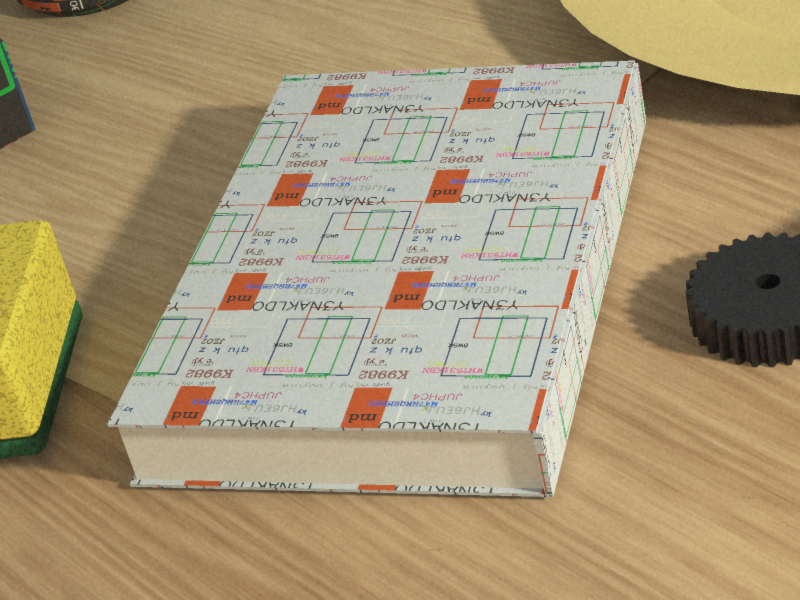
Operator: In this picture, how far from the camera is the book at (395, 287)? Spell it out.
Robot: five hundred sixty millimetres
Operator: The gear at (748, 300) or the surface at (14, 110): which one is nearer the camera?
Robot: the gear at (748, 300)
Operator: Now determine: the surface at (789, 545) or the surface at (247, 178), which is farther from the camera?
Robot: the surface at (247, 178)
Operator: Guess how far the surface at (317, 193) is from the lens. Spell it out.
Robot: six hundred six millimetres
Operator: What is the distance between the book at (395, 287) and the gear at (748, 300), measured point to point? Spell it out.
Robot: ninety-eight millimetres
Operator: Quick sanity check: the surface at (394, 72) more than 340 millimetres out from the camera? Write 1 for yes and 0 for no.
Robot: 1
